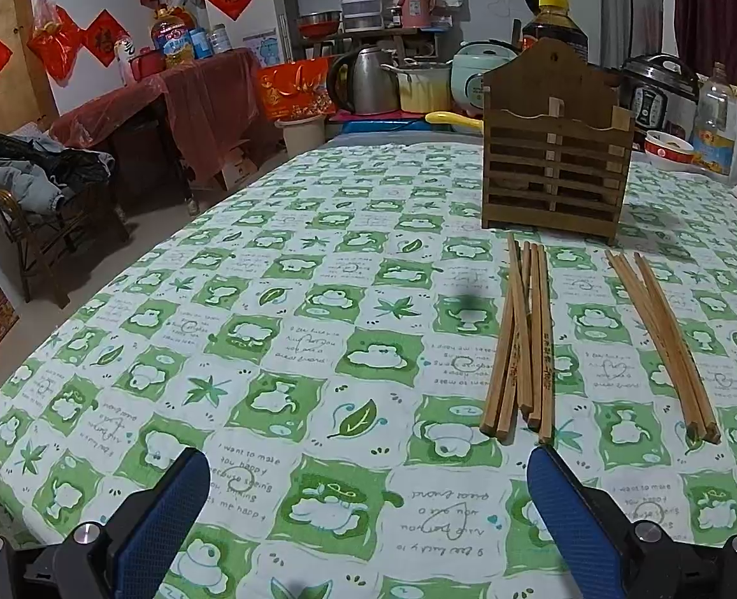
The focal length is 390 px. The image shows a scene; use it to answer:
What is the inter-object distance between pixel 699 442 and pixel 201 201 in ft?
7.054

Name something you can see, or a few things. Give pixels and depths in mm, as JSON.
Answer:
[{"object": "slatted brown wooden utensil holder", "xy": [557, 162], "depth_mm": 319}, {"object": "green-and-white checked tablecloth", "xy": [242, 353], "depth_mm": 233}]

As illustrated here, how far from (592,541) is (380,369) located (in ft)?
0.515

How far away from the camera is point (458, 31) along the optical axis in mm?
2040

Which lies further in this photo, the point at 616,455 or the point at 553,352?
the point at 553,352

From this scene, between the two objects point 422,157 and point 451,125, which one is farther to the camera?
point 451,125

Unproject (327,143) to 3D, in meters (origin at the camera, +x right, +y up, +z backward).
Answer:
(-0.092, 0.350, -0.829)

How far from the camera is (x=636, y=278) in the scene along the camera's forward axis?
0.278 m

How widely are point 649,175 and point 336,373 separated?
2.268 ft

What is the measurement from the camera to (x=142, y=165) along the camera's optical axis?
1.991 m

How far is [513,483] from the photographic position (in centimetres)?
14.8

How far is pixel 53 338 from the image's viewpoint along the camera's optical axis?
25.7 cm

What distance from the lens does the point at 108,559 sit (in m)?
0.053

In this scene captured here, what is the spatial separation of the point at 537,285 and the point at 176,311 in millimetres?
275

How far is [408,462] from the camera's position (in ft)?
0.533

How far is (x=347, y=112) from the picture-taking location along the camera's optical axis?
3.736 feet

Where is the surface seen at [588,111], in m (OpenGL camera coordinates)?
(0.225, 0.202, -0.329)
